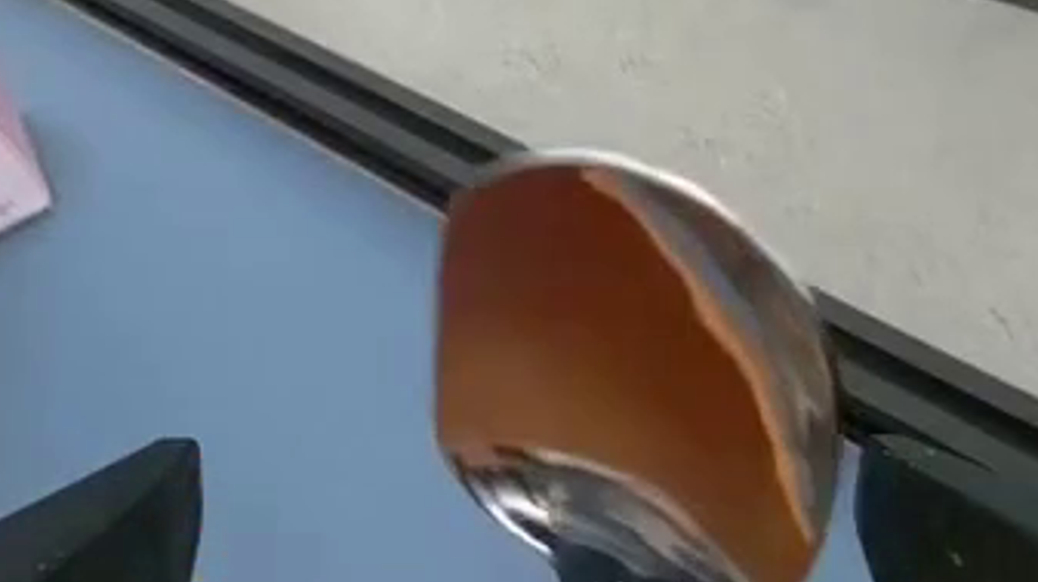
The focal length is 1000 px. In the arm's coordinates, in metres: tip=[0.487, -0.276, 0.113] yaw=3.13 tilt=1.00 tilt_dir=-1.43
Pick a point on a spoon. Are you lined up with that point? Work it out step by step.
Spoon: at (626, 423)
Where the gripper would land, going straight down: (524, 474)
Offset right in the image ~ 0.012 m
Offset up in the image ~ -0.006 m (measured parallel to the ground, though from here the point appears above the landing spot)
Image right, in the arm's axes = (cos(yaw), sin(yaw)) = (cos(3.13), sin(3.13)) = (-1.000, 0.012)
Image up, in the arm's axes = (-sin(yaw), cos(yaw)) = (-0.012, -1.000)
Move = offset right * image right + offset up * image up = 0.012 * (-1.000, 0.012) + (-0.006) * (-0.012, -1.000) = (-0.012, 0.006) m
New position = tip + move = (0.487, -0.276) + (-0.012, 0.006) = (0.475, -0.270) m
Length of the move = sqrt((-0.012)**2 + 0.006**2) = 0.013 m
Lined up (within 0.02 m)? 0.013 < 0.02, so yes
